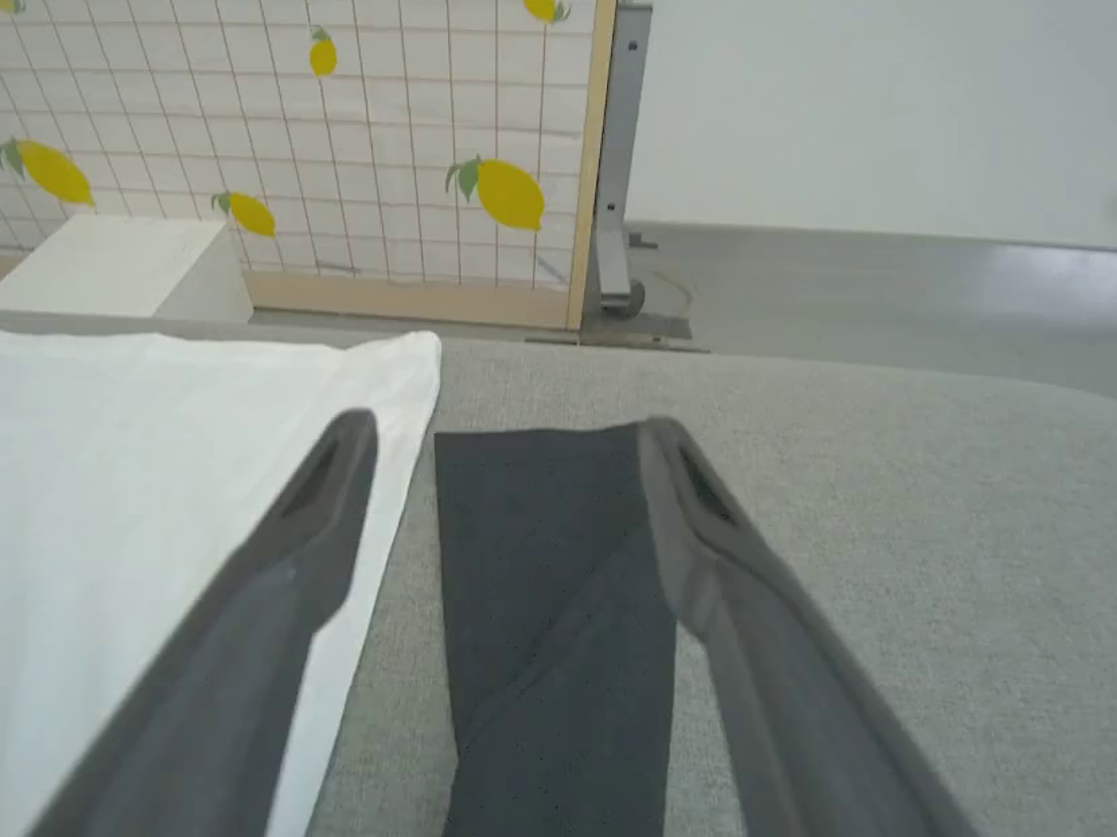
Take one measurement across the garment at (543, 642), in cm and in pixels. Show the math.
True size ≈ 7.6 cm
Edge pixels: (446, 644), (673, 641)
Size in pixels = √((673 - 446)² + (644 - 641)²) = 227 px
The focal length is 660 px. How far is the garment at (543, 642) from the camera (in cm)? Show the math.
Depth = focal length × true size / size in pixels = 660 × 7.6 / 227 = 22.1 cm
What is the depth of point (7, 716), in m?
0.205
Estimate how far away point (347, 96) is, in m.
0.743
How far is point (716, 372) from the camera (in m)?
0.350
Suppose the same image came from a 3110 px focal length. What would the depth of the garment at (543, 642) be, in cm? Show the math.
Depth = focal length × true size / size in pixels = 3110 × 7.6 / 227 = 104.1 cm
